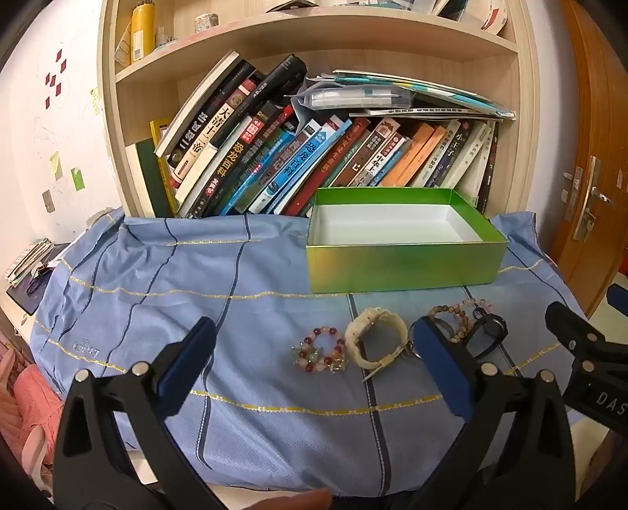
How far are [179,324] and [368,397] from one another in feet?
0.80

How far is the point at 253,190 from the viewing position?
18.09 inches

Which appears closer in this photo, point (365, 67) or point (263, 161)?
point (263, 161)

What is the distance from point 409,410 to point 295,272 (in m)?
0.24

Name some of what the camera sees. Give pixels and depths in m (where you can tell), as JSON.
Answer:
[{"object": "cream watch", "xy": [377, 337], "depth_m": 0.246}, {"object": "red-and-white beaded bracelet", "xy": [318, 353]}]

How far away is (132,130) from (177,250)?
0.28 metres

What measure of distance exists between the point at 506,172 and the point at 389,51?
0.39m

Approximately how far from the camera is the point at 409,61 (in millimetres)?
423

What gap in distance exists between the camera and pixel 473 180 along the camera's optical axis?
1.363 feet

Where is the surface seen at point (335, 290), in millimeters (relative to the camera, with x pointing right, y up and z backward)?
(27, -53, -308)

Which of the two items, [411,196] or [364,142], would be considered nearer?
[364,142]

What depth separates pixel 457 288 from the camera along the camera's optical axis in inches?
11.53

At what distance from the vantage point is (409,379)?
0.649ft

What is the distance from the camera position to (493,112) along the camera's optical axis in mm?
265

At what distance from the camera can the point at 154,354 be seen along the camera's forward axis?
22.6 centimetres

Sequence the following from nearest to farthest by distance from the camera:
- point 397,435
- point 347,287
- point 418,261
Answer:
point 397,435 < point 418,261 < point 347,287

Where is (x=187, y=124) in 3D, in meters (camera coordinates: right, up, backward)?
(-0.243, 0.239, -0.371)

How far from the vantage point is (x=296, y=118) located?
0.36 m
